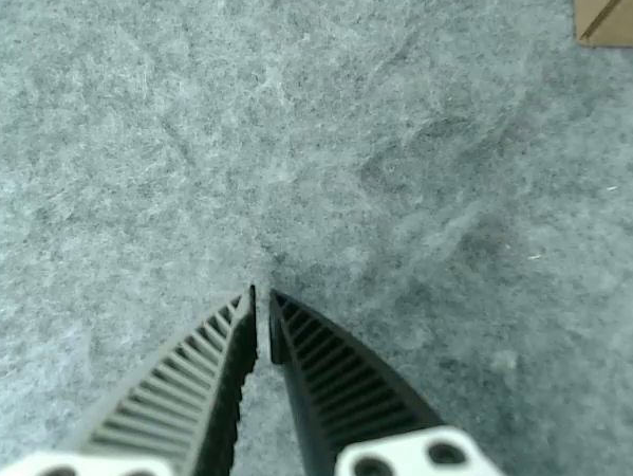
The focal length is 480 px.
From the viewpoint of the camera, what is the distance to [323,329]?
0.374ft

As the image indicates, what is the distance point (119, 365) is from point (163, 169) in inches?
2.60

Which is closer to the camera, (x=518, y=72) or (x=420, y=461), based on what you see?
(x=420, y=461)

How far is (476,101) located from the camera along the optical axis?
161 millimetres

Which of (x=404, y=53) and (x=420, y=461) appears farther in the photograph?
(x=404, y=53)

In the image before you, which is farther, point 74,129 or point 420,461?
point 74,129

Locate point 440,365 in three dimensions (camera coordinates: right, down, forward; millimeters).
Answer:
(38, 39, 147)

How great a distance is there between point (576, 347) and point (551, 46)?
0.326ft

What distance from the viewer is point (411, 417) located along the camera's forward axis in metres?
0.088

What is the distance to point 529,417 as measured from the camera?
0.457 feet

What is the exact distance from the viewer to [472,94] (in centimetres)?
16.1

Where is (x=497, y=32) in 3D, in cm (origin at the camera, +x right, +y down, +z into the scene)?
(6.1, -7.0, 16.5)

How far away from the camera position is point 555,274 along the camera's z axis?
5.90 inches

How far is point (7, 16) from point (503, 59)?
180 millimetres

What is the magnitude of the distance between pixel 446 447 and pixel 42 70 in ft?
0.590

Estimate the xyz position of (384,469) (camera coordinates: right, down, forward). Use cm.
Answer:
(1.1, 3.7, 7.5)

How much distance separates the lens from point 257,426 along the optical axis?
0.481 feet

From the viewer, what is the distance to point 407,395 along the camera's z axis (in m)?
0.092

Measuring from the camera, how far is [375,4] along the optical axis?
17.0 cm

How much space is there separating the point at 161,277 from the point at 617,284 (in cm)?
14.4

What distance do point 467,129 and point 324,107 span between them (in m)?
0.048
